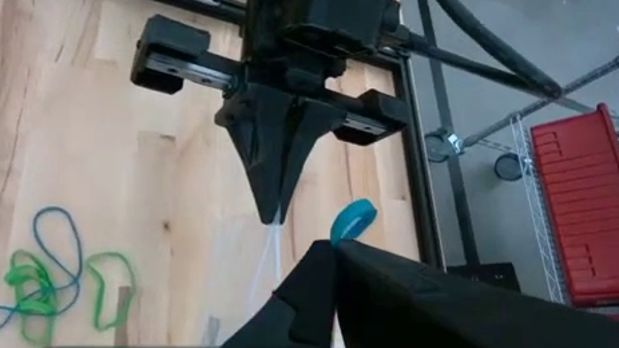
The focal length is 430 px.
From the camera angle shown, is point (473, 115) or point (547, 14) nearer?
point (473, 115)

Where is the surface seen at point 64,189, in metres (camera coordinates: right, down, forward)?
(-0.221, 0.014, 0.379)

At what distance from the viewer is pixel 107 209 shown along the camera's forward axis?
1.284 feet

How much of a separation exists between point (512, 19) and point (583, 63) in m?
0.60

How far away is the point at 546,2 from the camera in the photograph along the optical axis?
2801 mm

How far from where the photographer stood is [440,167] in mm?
1748

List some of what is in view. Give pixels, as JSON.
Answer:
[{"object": "blue rubber band", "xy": [354, 221]}]

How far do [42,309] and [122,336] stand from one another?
68 mm

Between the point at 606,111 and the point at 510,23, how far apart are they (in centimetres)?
137.6

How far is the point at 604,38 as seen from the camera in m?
3.01

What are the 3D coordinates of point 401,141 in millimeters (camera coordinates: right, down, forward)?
(129, -46, 621)

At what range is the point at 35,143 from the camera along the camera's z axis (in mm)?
380

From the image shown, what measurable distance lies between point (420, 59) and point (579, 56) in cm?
142.8

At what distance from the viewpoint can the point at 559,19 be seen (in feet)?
9.18

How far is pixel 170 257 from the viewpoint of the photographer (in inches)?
15.90

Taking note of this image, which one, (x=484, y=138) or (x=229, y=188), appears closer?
(x=229, y=188)

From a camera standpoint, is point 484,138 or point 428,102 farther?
point 428,102

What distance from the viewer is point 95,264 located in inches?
14.54
